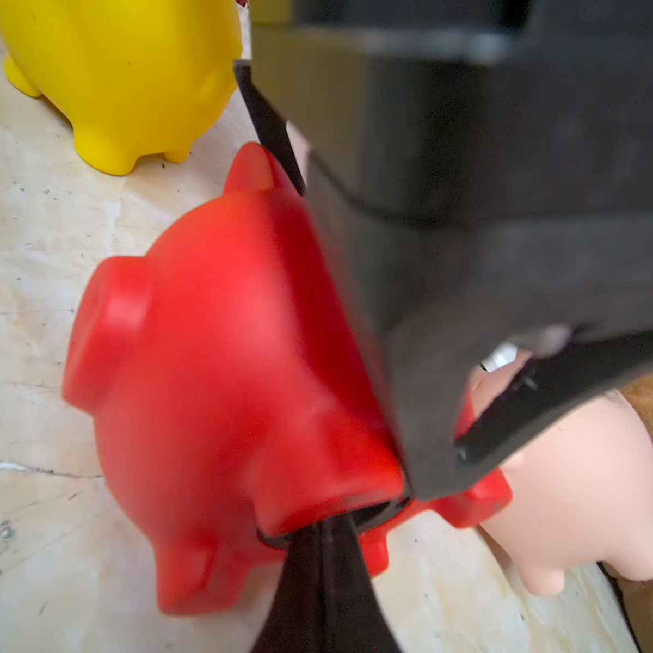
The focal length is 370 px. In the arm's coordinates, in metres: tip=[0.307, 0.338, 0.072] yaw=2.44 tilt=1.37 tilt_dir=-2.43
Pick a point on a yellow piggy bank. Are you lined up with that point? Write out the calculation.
Yellow piggy bank: pixel (127, 62)
Going straight down, the gripper lands at: (320, 529)
Error right in the picture ≈ -0.111 m
Error up in the picture ≈ 0.144 m
Picture right, in the arm's axes = (cos(yaw), sin(yaw)) = (cos(2.44), sin(2.44)) = (-0.764, 0.645)
Picture up, in the arm's axes = (-sin(yaw), cos(yaw)) = (-0.645, -0.764)
Move = error right × picture right + error up × picture up = -0.111 × (-0.764, 0.645) + 0.144 × (-0.645, -0.764) = (-0.008, -0.182) m
New position = tip + move = (0.307, 0.338) + (-0.008, -0.182) = (0.299, 0.156) m
Distance to move = √((-0.008)² + (-0.182)²) = 0.182 m
Lined up (within 0.02 m)? 0.182 ≥ 0.02, so no
